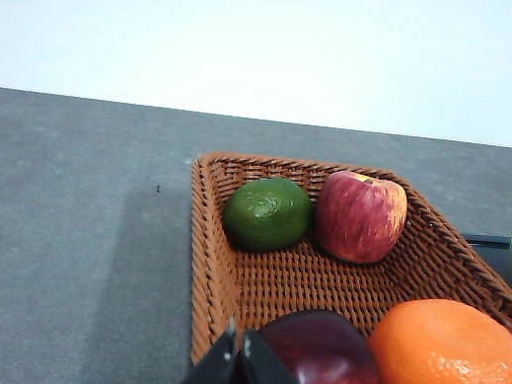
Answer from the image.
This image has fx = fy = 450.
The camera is 0.21 metres above the table.
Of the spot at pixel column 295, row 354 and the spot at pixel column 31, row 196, the spot at pixel column 31, row 196 is lower.
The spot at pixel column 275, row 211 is 0.06 metres above the table.
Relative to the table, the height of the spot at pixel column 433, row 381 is 0.06 metres.
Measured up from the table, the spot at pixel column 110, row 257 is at 0.00 metres.
